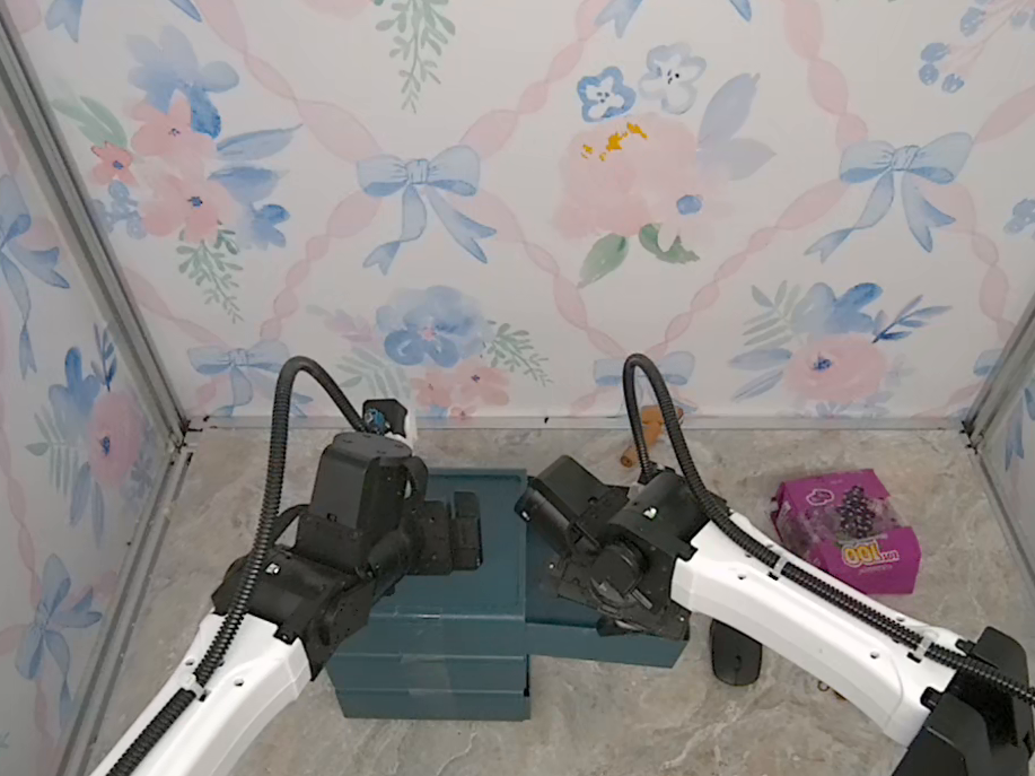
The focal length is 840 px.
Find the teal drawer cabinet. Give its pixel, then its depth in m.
(444, 648), 0.819 m
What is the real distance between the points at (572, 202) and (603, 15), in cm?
20.4
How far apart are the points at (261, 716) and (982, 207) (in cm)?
99.8
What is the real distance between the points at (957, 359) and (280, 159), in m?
0.944
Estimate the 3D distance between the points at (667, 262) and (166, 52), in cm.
60.9
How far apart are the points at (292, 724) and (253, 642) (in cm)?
47.5
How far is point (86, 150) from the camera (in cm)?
95.0
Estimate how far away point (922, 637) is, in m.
0.514
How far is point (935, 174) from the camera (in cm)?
98.0
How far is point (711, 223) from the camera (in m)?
1.031
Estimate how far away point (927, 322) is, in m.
1.143
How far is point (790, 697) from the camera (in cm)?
96.6
